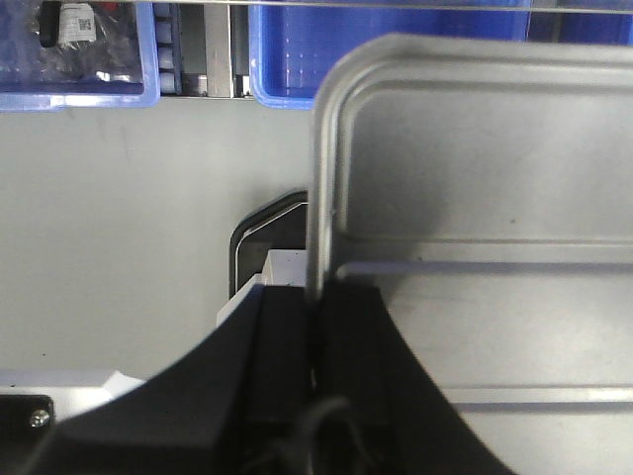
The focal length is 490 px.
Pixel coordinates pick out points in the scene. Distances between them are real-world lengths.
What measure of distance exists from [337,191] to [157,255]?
0.960 metres

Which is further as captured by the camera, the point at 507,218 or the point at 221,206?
the point at 221,206

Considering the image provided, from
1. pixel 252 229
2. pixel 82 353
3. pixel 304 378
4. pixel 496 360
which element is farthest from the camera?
pixel 82 353

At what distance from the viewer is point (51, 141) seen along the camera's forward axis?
1027 mm

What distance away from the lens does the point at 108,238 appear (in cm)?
100.2

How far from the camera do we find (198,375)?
0.080 meters

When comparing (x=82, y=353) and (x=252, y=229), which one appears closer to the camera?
(x=252, y=229)

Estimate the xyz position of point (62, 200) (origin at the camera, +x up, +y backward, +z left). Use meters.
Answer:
(0.032, -1.009, 0.498)

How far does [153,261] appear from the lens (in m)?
1.019

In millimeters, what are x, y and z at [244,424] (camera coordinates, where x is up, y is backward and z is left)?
(-32, -76, 9)

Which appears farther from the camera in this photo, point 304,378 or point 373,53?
point 373,53

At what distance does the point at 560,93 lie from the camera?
11.8cm

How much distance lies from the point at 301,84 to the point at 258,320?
2.732ft

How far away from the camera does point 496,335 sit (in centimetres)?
13.4

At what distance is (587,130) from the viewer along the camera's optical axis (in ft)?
0.390

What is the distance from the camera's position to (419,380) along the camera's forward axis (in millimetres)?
85

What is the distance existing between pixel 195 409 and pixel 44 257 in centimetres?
106.8

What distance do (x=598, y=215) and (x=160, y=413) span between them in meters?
0.112

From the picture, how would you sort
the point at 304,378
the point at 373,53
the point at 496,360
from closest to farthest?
the point at 304,378, the point at 373,53, the point at 496,360

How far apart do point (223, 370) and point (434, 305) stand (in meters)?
0.068

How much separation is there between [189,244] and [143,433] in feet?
3.285

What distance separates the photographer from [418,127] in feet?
0.371

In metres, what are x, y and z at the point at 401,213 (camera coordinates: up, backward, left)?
(0.001, -0.116, -0.023)
